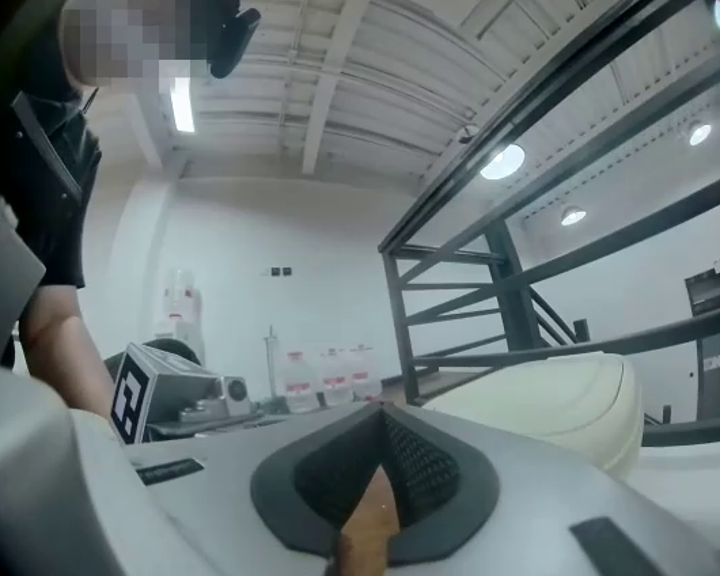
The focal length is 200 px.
Measured from the camera, the surface at (333, 374) is 6.8 feet away.
Measured from the camera, the surface at (324, 352) is 7.0 feet away.
Measured from the camera, the surface at (512, 283) is 1.4 feet away.
